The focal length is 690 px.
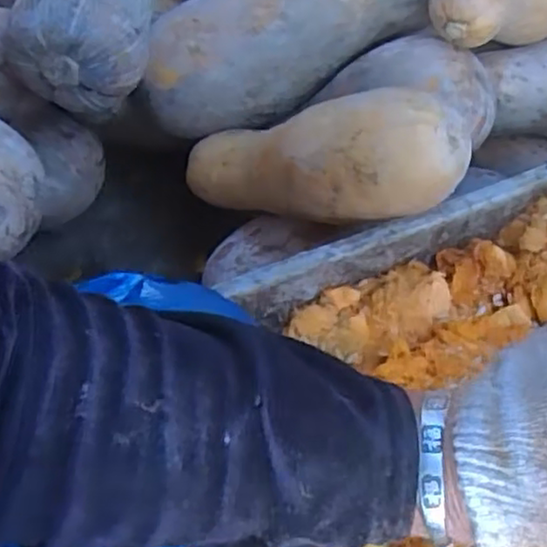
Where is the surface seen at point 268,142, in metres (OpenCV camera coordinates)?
(-0.004, -0.133, 0.688)

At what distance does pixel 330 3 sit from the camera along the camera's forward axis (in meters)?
0.759

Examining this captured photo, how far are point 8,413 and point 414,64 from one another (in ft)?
1.772

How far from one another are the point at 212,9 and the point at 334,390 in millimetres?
590

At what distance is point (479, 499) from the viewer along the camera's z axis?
0.266 meters

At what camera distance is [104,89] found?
69.5 cm

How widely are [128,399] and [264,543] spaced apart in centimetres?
8.1

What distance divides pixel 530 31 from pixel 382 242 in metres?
0.404

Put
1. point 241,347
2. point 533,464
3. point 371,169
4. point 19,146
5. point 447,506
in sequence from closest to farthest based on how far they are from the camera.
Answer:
1. point 533,464
2. point 447,506
3. point 241,347
4. point 371,169
5. point 19,146

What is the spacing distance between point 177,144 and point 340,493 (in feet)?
2.380

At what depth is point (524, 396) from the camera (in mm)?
255

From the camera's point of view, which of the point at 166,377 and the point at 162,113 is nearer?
the point at 166,377

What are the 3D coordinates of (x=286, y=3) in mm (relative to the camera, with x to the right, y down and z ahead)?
(13, -304, 747)

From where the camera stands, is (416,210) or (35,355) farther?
(416,210)

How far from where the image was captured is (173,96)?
780 mm

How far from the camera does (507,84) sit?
79.0 cm

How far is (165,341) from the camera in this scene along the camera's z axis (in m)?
0.306

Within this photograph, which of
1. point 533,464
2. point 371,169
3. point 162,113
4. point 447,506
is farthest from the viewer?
point 162,113

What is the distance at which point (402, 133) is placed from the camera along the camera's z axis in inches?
21.47

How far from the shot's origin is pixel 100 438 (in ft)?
0.949

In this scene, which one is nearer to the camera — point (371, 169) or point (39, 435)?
point (39, 435)

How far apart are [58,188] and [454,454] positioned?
71.2 centimetres

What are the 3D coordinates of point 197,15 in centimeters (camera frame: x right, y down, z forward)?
(-8.7, -29.6, 77.2)
